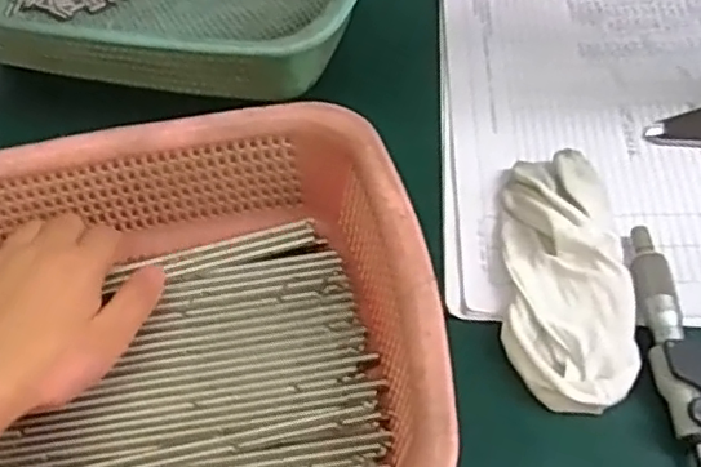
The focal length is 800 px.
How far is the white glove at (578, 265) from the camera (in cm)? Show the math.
Edge pixels: (558, 150), (582, 415)
Physical span ≈ 13.7 cm
Span in the image = √((582 - 558)² + (415 - 150)²) = 266 px
Depth = focal length · physical span / span in the image = 800 · 13.7 / 266 = 41.2 cm
